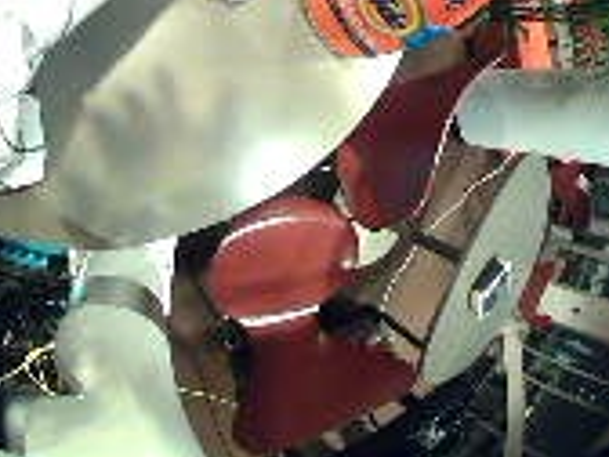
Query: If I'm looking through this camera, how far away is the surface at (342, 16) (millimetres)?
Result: 216 millimetres
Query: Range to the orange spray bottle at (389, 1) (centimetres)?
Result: 16.8 centimetres
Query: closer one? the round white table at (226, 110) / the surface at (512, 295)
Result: The round white table at (226, 110)
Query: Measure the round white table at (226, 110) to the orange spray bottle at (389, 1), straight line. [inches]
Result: 7.6 inches
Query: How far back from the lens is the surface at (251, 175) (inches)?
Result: 11.9 inches
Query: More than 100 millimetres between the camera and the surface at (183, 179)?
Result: Yep
